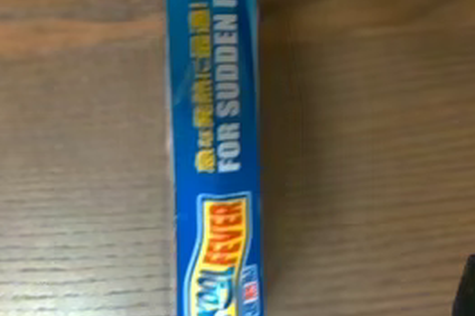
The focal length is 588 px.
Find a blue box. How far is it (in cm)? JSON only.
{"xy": [215, 123], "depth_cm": 14.4}
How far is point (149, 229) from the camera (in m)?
0.252
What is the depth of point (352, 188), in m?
0.244
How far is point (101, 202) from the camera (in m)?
0.253
